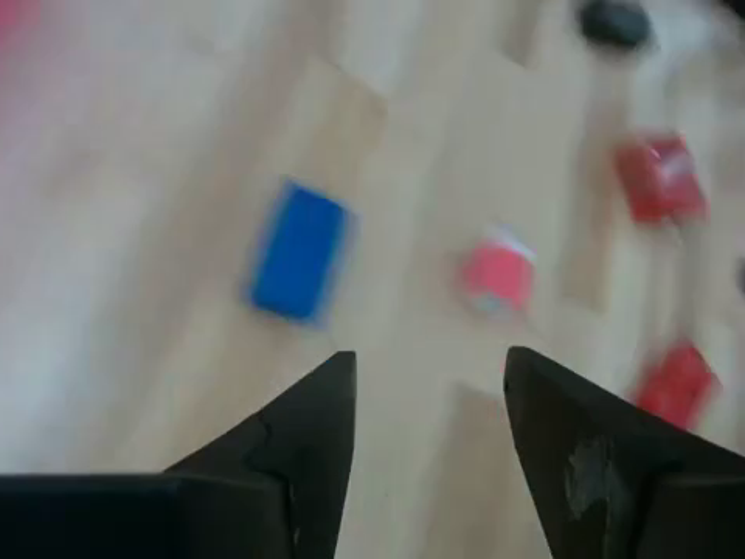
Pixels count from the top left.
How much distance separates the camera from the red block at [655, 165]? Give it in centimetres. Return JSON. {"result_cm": 34.5}
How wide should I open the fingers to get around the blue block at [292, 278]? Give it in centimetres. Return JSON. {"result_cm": 3.3}
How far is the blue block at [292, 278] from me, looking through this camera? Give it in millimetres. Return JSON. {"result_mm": 236}
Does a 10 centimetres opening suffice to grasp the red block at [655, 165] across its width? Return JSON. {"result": true}
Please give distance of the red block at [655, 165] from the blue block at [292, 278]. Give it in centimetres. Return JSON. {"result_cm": 26.6}
